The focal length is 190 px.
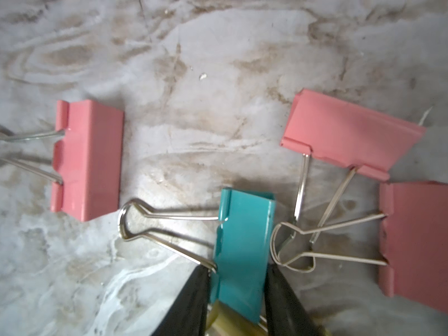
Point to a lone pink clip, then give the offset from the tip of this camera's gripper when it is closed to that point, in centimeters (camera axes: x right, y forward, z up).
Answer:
(88, 156), offset (-6.8, -0.7, 5.5)

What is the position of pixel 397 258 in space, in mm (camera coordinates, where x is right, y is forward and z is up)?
(82, 84, -40)

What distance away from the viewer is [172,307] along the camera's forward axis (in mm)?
68

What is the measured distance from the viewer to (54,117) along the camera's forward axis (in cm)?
10.9

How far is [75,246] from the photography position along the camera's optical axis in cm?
11.1

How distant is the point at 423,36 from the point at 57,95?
189mm

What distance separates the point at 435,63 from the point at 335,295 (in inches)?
4.65

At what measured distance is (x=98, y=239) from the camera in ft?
0.358

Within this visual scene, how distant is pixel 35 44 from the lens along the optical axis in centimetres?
10.9

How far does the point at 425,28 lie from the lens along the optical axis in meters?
0.083

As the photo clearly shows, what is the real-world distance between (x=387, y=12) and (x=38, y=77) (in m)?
0.182

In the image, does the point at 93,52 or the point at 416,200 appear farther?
the point at 93,52

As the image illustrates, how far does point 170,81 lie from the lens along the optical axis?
3.94 inches

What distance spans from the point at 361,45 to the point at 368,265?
0.103 metres

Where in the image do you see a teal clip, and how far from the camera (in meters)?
[243,247], 0.085 meters

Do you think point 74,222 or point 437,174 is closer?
point 437,174

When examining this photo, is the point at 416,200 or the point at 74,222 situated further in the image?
the point at 74,222

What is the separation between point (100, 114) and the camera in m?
0.091

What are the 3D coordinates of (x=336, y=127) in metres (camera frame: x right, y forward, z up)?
(0.049, 0.078, 0.016)
